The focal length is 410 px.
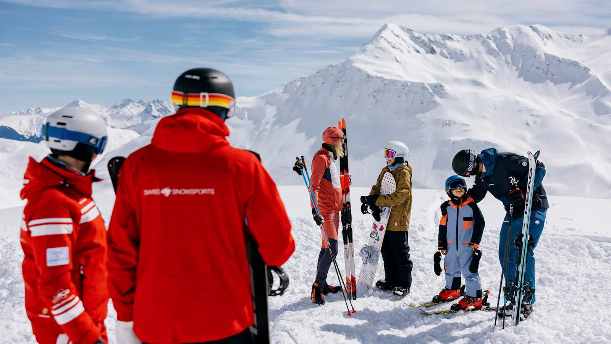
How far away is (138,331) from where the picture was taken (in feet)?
6.74

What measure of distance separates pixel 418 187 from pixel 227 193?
68.1m

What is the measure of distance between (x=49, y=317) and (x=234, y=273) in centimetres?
145

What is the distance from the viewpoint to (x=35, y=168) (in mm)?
2447

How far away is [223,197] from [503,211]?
11116 mm

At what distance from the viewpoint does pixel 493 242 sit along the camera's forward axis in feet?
28.6

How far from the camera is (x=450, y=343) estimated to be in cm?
489

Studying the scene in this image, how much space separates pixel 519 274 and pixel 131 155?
4864mm

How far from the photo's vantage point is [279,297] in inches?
255

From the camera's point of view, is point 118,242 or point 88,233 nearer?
point 118,242

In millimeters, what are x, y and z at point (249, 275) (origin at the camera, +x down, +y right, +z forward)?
(535, -288, 2105)

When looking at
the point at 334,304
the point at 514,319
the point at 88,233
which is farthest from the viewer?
the point at 334,304

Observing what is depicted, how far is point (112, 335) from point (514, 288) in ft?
16.7

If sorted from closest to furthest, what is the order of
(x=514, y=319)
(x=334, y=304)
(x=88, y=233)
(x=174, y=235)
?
(x=174, y=235), (x=88, y=233), (x=514, y=319), (x=334, y=304)

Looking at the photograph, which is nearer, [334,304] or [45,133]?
[45,133]

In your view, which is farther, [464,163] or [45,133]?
[464,163]

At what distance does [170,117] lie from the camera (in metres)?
1.95

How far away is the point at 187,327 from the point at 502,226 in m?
5.03

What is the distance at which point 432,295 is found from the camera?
6.51 meters

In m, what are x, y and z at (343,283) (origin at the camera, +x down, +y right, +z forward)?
(1.68, 0.57, 6.12)

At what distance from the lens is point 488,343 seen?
185 inches

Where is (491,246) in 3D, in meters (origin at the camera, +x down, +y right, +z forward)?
(1.57, 3.91, 8.55)

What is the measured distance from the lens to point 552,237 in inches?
343
